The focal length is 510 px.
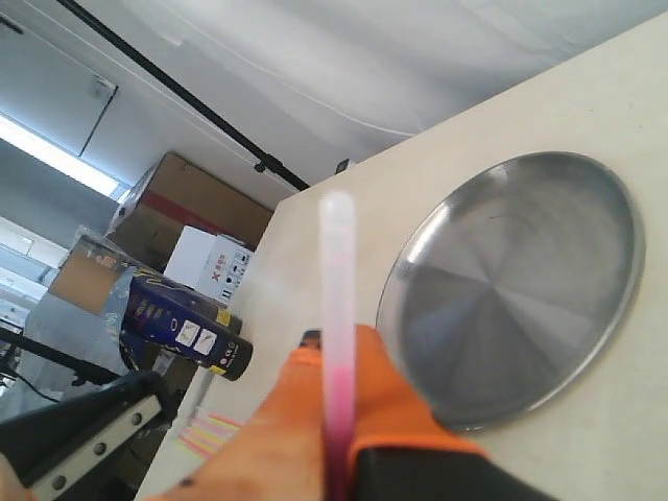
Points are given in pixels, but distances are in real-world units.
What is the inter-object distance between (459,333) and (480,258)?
0.079 meters

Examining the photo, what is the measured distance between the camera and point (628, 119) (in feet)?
1.491

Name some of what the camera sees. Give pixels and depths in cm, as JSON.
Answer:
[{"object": "round brushed-steel plate", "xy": [522, 293], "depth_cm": 43.1}]

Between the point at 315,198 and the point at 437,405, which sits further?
the point at 315,198

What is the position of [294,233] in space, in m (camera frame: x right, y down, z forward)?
(-0.073, 0.004, 0.968)

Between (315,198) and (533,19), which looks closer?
(533,19)

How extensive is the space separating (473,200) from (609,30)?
0.745 ft

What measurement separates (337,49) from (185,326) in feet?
1.606

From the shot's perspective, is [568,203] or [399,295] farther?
[399,295]

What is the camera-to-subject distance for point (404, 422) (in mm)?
77

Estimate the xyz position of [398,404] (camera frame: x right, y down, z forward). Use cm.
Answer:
(1.0, 2.8, 8.2)

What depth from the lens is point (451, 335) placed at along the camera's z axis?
469 mm

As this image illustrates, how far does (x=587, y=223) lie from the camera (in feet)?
1.371

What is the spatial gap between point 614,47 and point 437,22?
0.715ft

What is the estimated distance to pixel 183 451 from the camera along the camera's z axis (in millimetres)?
812

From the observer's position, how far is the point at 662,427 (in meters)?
0.298

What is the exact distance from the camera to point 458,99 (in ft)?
2.553

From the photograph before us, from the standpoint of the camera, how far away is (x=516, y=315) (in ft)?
1.389
